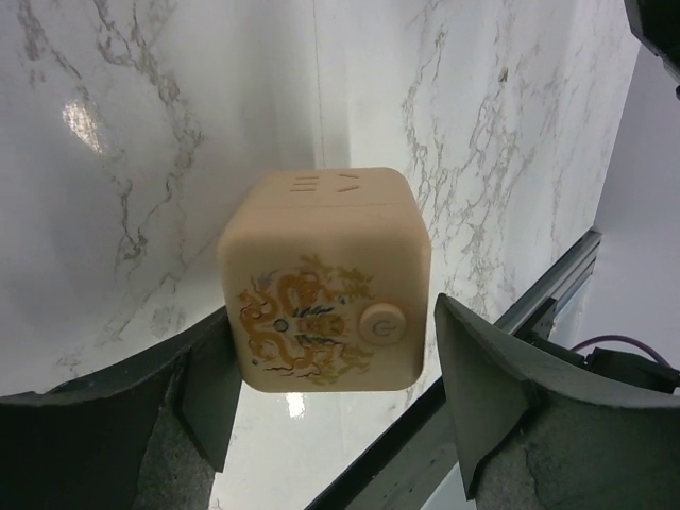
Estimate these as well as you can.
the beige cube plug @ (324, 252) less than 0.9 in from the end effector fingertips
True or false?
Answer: false
